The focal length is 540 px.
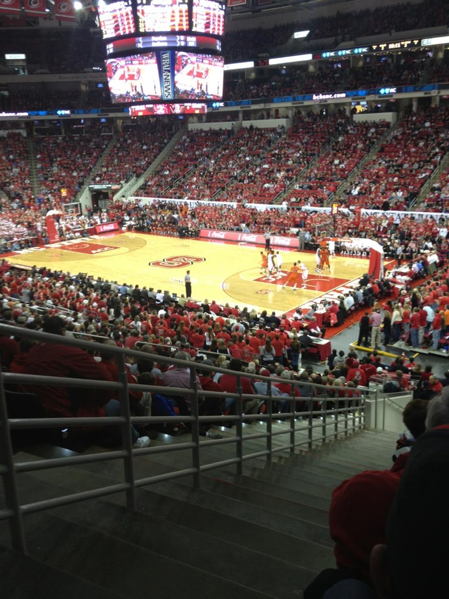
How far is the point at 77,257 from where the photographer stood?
106ft

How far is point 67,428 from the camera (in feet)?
12.7

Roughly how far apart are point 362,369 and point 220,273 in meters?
15.2

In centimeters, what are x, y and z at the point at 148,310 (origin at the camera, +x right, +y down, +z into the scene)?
(-286, 42, 2031)

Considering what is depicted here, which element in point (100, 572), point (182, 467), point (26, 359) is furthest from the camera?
point (182, 467)

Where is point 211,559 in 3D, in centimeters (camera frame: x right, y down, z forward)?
(-6, 127, 262)

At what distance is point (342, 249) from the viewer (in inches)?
1218

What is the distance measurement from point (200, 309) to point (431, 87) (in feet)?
93.5

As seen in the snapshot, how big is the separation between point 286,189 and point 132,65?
15328 millimetres

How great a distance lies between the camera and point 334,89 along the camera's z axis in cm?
4362

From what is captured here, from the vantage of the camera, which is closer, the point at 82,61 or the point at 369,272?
the point at 369,272

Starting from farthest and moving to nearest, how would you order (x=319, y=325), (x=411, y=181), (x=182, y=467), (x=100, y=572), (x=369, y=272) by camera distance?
(x=411, y=181), (x=369, y=272), (x=319, y=325), (x=182, y=467), (x=100, y=572)

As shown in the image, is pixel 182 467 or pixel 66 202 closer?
pixel 182 467

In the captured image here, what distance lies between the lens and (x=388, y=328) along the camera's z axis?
1720 cm

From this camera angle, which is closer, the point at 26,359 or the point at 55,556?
the point at 55,556

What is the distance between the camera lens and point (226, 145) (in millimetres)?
47875

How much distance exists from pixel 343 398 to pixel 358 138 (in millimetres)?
36293

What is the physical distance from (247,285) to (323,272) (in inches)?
170

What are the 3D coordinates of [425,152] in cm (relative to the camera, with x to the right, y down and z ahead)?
(1376, -1002, 3662)

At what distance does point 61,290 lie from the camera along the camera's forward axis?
19.7 meters

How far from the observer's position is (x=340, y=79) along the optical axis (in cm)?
4438

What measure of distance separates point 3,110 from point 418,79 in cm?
3849

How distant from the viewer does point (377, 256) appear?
76.3 ft
